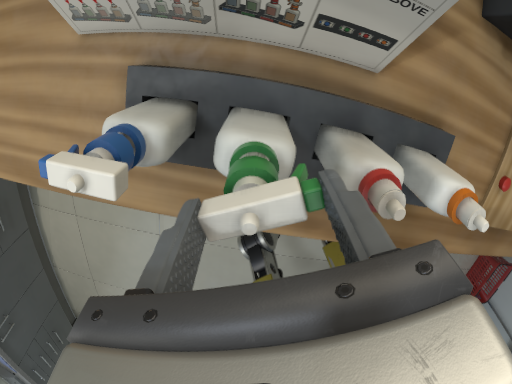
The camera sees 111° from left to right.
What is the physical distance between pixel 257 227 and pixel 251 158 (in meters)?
0.06

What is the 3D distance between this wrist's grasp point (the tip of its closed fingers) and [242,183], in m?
0.01

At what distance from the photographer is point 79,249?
1.55m

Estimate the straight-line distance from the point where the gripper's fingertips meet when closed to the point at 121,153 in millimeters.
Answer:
102

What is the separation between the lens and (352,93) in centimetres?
31.5

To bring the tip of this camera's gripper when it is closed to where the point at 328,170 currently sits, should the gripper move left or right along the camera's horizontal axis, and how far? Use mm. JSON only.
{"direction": "right", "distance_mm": 37}

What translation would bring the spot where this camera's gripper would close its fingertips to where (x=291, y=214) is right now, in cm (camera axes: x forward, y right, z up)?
(-1.6, 1.6, -0.7)

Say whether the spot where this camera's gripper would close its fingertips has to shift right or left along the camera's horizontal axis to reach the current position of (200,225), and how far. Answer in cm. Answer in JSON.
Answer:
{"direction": "left", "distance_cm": 3.3}

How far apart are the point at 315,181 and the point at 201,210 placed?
0.07 m

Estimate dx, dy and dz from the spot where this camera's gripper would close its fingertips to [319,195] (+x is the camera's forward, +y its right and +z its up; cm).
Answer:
(-1.8, 3.0, 0.2)

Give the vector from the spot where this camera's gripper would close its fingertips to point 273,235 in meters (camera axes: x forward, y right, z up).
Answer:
(0.766, 0.059, -0.149)

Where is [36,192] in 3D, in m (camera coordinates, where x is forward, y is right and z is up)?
(1.345, -1.479, -0.003)

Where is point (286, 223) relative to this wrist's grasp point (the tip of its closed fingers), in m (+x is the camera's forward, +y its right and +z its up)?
(-0.013, 0.013, -0.013)

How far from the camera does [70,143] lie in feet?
1.15

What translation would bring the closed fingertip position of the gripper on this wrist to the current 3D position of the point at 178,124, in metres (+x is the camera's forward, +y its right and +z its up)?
(0.083, -0.076, 0.068)

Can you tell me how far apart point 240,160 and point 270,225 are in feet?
0.17

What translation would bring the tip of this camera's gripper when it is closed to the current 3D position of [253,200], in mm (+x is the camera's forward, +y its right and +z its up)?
(-16, -4, 0)

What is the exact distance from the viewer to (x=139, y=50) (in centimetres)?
29.2

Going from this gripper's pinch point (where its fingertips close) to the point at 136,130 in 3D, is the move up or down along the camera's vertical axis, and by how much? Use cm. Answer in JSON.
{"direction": "up", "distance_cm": 5.3}

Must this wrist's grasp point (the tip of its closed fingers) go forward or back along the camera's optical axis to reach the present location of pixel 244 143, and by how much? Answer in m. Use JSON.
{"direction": "forward", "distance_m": 0.045}
